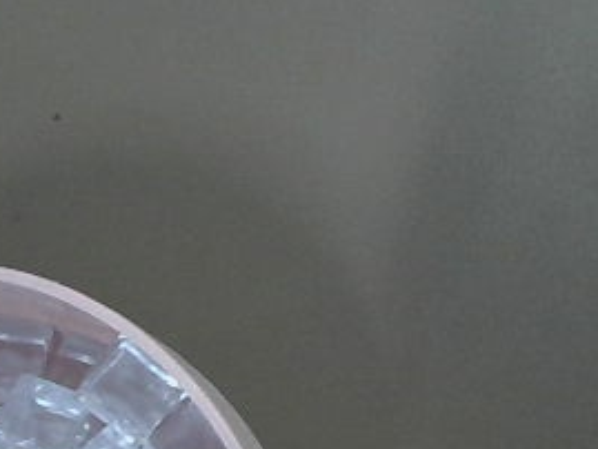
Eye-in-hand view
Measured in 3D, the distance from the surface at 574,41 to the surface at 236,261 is thirteen centimetres.
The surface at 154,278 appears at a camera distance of thirty-seven centimetres.
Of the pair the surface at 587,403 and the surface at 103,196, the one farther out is the surface at 103,196.
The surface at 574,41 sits thirty-three centimetres from the camera.
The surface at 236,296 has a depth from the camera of thirty-six centimetres.
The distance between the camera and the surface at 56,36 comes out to thirty-nine centimetres.
